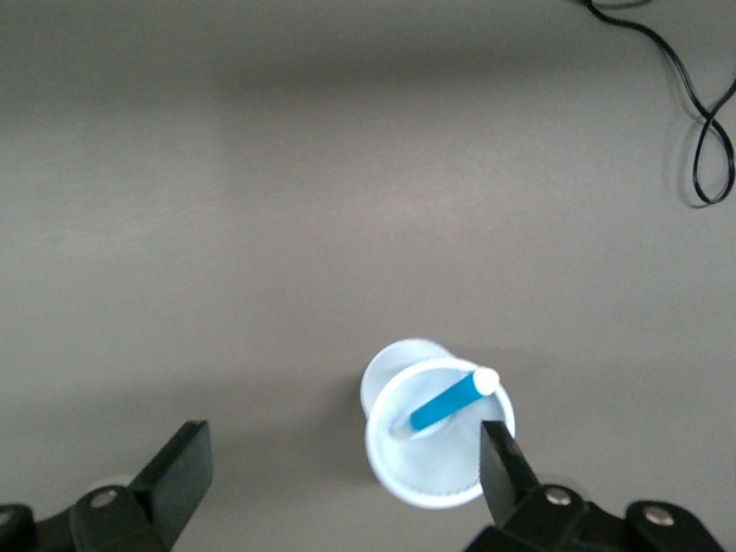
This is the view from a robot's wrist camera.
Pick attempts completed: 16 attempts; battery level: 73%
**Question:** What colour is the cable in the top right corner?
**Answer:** The cable is black.

**Question:** At what distance from the camera does the blue marker @ (448, 401) appear? I need it in cm. Leave out the unit.
**Answer:** 28.8

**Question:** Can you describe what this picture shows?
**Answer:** A white round container with a blue and white marker-like object in it sits on a plain grey surface, with dark gripper fingers at the bottom edge and a looped cable in the top right corner.

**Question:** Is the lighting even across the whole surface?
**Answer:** No, the surface has brighter patches and soft darker shadows.

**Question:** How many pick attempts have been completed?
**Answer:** 16 pick attempts have been completed.

